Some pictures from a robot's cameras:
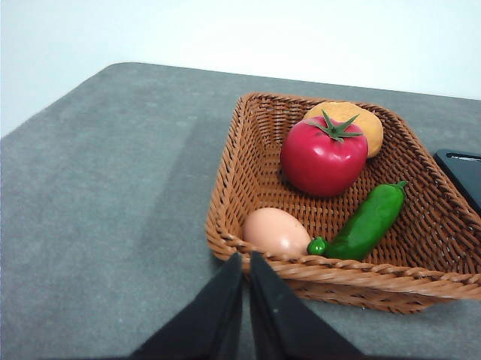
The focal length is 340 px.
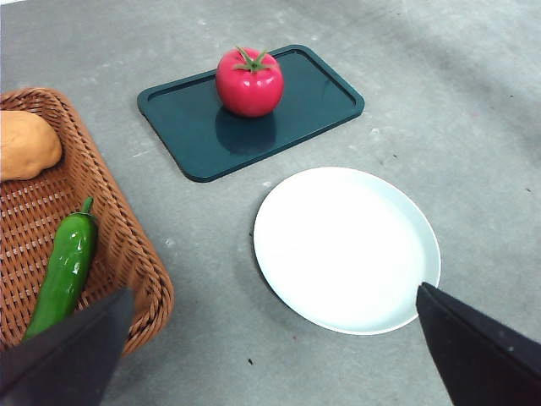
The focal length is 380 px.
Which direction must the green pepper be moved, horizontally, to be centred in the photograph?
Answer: right
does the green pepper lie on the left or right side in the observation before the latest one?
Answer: right
